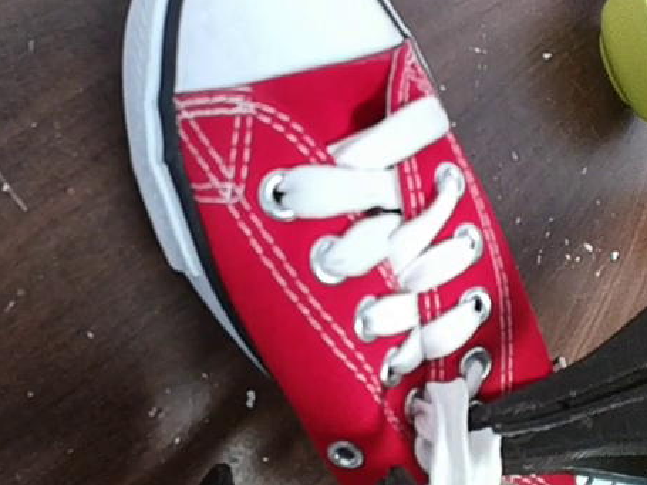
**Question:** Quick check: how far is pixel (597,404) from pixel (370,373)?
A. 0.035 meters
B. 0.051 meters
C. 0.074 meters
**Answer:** B. 0.051 meters

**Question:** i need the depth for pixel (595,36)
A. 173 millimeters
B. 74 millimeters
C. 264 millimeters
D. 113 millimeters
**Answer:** C. 264 millimeters

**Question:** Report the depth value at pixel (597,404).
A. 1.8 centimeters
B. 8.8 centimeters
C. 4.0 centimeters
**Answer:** B. 8.8 centimeters

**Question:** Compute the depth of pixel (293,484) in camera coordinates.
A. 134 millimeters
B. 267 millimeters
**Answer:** A. 134 millimeters

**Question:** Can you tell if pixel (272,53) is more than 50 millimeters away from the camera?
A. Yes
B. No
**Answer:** A. Yes

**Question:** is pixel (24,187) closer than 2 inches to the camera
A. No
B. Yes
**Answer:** A. No

